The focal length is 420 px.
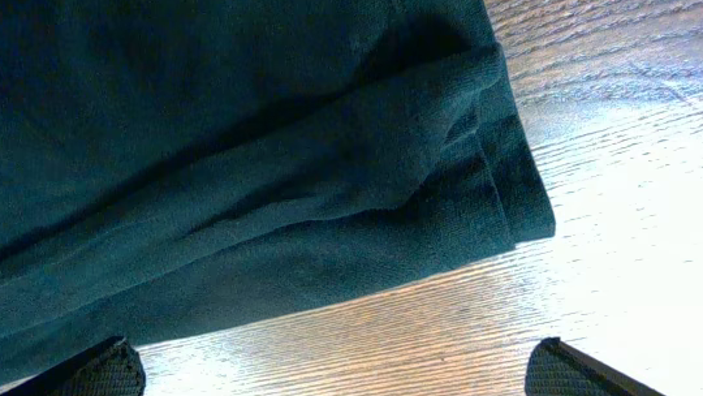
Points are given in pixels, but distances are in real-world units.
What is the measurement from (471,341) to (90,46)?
0.170m

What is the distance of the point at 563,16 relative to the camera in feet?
0.393

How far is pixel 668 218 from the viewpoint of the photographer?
0.450 feet

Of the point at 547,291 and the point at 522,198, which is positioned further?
the point at 547,291

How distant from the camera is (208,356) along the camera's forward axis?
0.585 feet

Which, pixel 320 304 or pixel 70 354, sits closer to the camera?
pixel 320 304

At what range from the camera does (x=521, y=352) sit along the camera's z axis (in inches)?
6.32

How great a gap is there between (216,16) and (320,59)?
0.035 m

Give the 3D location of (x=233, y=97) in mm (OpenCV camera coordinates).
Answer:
(-38, -33, 136)

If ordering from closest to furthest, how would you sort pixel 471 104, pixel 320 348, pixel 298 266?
pixel 471 104, pixel 298 266, pixel 320 348

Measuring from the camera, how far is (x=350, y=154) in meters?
0.128

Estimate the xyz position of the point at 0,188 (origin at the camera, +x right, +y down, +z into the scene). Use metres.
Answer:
(-0.137, -0.004, 0.157)

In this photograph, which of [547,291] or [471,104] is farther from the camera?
[547,291]

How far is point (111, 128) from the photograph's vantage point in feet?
0.472

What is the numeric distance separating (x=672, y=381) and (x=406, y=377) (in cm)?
9.6

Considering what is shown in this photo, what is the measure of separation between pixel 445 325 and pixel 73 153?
152 mm

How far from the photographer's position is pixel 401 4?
4.77 inches

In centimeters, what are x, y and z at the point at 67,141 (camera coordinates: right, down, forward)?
(-10.3, -2.1, 14.8)

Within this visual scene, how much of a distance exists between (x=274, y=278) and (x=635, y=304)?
126mm

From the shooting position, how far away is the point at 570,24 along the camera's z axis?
0.395 feet

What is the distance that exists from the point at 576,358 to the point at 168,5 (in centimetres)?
14.2

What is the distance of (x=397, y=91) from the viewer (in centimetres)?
11.7

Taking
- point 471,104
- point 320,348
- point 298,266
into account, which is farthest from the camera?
point 320,348
